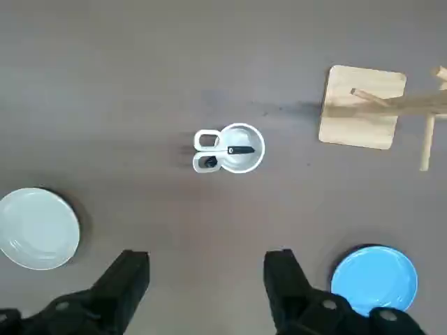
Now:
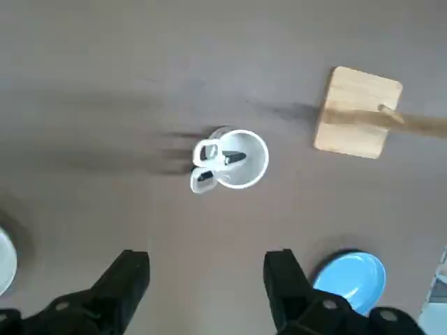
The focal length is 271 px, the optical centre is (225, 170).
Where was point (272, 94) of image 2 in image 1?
[273, 95]
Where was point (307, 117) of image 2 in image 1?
[312, 113]
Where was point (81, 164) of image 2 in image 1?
[124, 160]
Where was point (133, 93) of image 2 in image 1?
[160, 103]
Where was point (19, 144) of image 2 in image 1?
[83, 145]
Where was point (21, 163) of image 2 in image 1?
[84, 160]
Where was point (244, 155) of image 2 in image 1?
[251, 149]
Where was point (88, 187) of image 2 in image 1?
[129, 178]
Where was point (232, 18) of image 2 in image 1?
[234, 37]
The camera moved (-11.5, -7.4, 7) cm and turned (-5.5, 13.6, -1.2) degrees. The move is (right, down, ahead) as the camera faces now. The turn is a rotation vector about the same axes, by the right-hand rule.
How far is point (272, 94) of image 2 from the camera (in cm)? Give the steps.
Same point in image 1: (273, 95)
Lens distortion: small
Corrected for the turn = (273, 95) rotated by (5.5, -13.6, 1.2) degrees = (210, 68)
Parallax in x = 210 − 272 = -62 px
Pixels from centre = 210 − 225 = -15 px
Depth = (focal length × move right − pixels from centre × move ahead) ÷ parallax = (271 × (-11.5) − (-15) × 7) ÷ (-62) = (-3116.5 − (-105)) ÷ (-62) = -3011.5 ÷ (-62) = 48.6 cm
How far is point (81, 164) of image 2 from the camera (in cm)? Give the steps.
Same point in image 1: (124, 160)
Lens distortion: small
Corrected for the turn = (124, 160) rotated by (5.5, -13.6, 1.2) degrees = (41, 127)
Parallax in x = 41 − 81 = -40 px
Pixels from centre = 41 − 225 = -184 px
Depth = (focal length × move right − pixels from centre × move ahead) ÷ parallax = (271 × (-11.5) − (-184) × 7) ÷ (-40) = (-3116.5 − (-1288)) ÷ (-40) = -1828.5 ÷ (-40) = 45.7 cm
